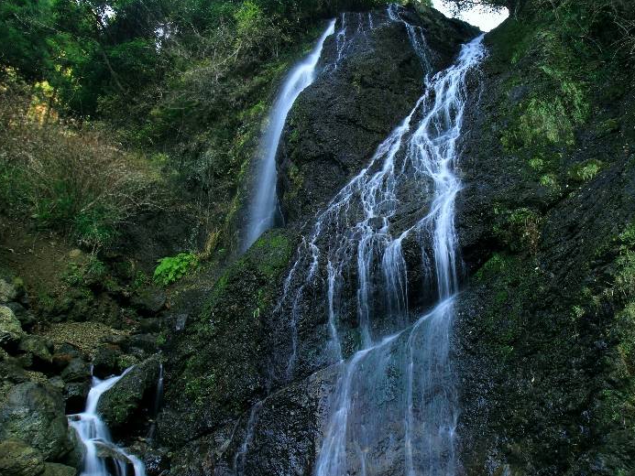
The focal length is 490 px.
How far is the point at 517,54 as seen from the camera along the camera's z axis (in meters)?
11.3

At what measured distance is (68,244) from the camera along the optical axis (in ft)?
42.8

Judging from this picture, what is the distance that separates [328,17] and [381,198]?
1090cm

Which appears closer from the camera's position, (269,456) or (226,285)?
(269,456)

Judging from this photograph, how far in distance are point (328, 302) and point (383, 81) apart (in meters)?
7.01

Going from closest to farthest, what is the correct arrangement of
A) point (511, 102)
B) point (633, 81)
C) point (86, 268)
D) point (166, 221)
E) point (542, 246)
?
point (542, 246) → point (633, 81) → point (511, 102) → point (86, 268) → point (166, 221)

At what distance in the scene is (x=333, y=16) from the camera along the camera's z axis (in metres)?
17.5

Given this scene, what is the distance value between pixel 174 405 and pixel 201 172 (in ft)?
30.7

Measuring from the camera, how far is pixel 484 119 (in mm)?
9668

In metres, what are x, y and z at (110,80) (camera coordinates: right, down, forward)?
(-8.12, -6.22, 19.85)

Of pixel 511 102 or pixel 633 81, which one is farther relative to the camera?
pixel 511 102

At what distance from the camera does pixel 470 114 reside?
1027 centimetres

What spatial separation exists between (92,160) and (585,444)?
12696mm

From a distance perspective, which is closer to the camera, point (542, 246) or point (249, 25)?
point (542, 246)

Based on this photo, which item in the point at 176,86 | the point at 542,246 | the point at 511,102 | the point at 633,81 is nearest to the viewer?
the point at 542,246

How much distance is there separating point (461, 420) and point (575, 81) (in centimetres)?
663

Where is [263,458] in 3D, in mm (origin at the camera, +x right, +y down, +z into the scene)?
(-728, 3004, 6667)

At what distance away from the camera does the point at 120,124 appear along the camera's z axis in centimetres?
1908

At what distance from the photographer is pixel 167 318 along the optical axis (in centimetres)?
1153

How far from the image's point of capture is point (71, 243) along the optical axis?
13.1 meters

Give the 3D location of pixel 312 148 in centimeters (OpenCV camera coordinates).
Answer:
(-9, -209, 1145)

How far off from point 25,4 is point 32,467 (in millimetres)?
15312

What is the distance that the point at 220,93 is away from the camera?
56.3 feet
